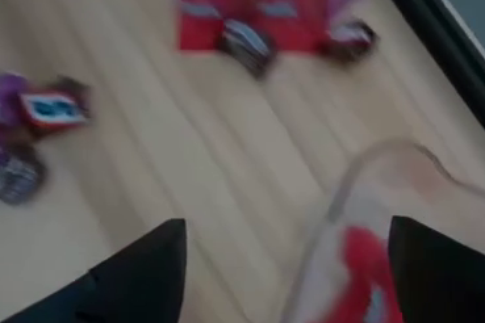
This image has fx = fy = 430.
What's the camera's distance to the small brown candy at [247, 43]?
29.6 cm.
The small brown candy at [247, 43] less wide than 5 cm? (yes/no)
Yes.
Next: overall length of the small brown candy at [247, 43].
4.1 cm.
